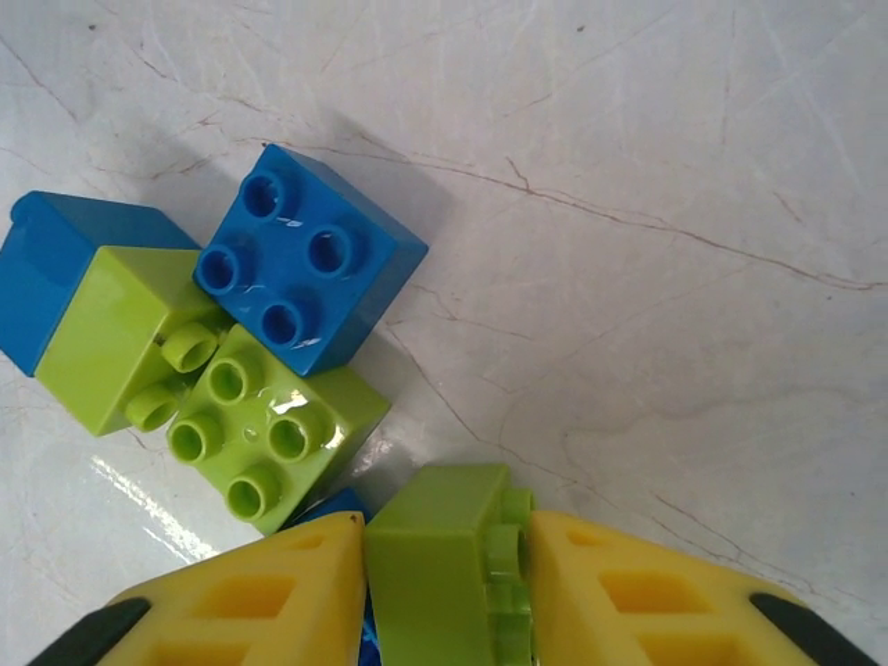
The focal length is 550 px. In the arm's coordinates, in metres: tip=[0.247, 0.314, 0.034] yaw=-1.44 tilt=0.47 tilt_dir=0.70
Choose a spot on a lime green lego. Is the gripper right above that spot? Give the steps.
Lime green lego: at (446, 551)
Going straight down, the gripper lands at: (446, 540)
Error right in the image ≈ 0.003 m
Error up in the image ≈ 0.004 m
Image right, in the arm's axes = (cos(yaw), sin(yaw)) = (cos(-1.44), sin(-1.44)) = (0.130, -0.991)
Image up, in the arm's axes = (-sin(yaw), cos(yaw)) = (0.991, 0.130)
Move = error right × image right + error up × image up = 0.003 × (0.130, -0.991) + 0.004 × (0.991, 0.130) = (0.004, -0.002) m
Goal = tip + move = (0.247, 0.314) + (0.004, -0.002) = (0.251, 0.312) m
Distance to move = √(0.004² + (-0.002)²) = 0.004 m
Lined up (within 0.02 m)? 0.004 < 0.02, so yes
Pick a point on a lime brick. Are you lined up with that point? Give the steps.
Lime brick: at (140, 329)
Going straight down, the gripper lands at: (446, 540)
Error right in the image ≈ -0.054 m
Error up in the image ≈ 0.036 m
Image right, in the arm's axes = (cos(yaw), sin(yaw)) = (cos(-1.44), sin(-1.44)) = (0.130, -0.991)
Image up, in the arm's axes = (-sin(yaw), cos(yaw)) = (0.991, 0.130)
Move = error right × image right + error up × image up = -0.054 × (0.130, -0.991) + 0.036 × (0.991, 0.130) = (0.029, 0.058) m
Goal = tip + move = (0.247, 0.314) + (0.029, 0.058) = (0.276, 0.372) m
Distance to move = √(0.029² + 0.058²) = 0.065 m
Lined up (within 0.02 m)? 0.065 ≥ 0.02, so no
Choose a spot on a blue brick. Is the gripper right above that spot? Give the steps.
Blue brick: at (307, 262)
Going straight down, the gripper lands at: (446, 540)
Error right in the image ≈ -0.023 m
Error up in the image ≈ 0.047 m
Image right, in the arm's axes = (cos(yaw), sin(yaw)) = (cos(-1.44), sin(-1.44)) = (0.130, -0.991)
Image up, in the arm's axes = (-sin(yaw), cos(yaw)) = (0.991, 0.130)
Move = error right × image right + error up × image up = -0.023 × (0.130, -0.991) + 0.047 × (0.991, 0.130) = (0.044, 0.029) m
Goal = tip + move = (0.247, 0.314) + (0.044, 0.029) = (0.291, 0.343) m
Distance to move = √(0.044² + 0.029²) = 0.053 m
Lined up (within 0.02 m)? 0.053 ≥ 0.02, so no
